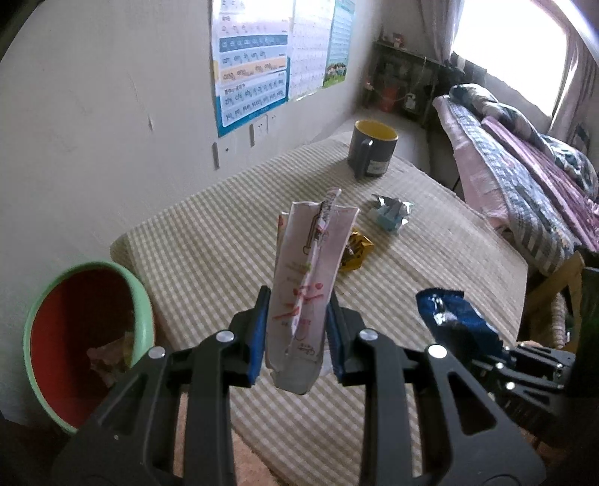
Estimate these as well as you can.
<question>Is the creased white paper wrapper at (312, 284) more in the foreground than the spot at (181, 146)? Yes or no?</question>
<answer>Yes</answer>
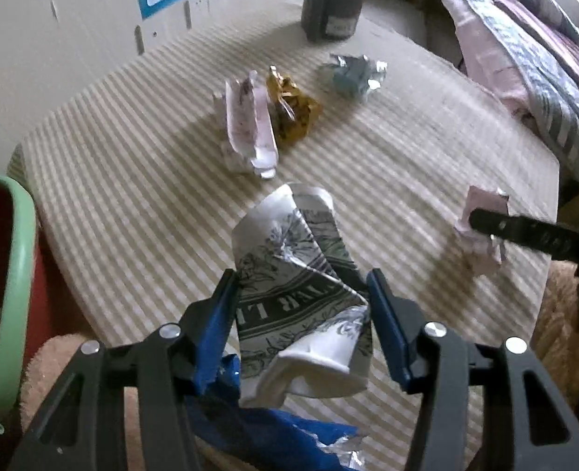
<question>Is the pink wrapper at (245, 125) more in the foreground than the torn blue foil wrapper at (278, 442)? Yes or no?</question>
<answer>No</answer>
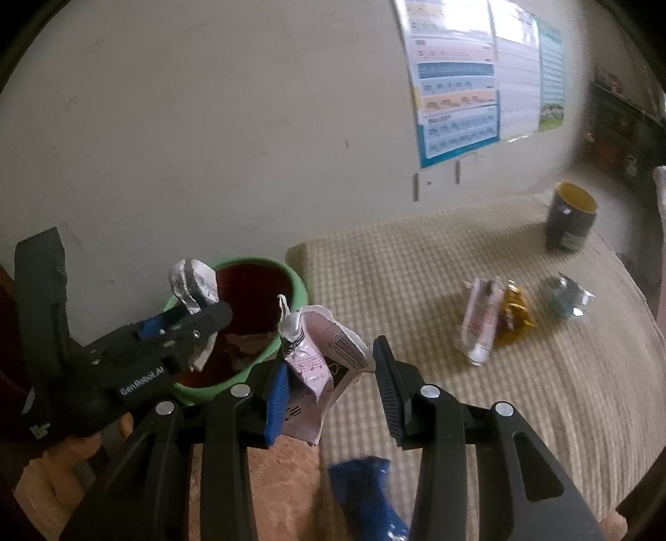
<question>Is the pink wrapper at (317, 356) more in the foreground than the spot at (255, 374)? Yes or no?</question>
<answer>No</answer>
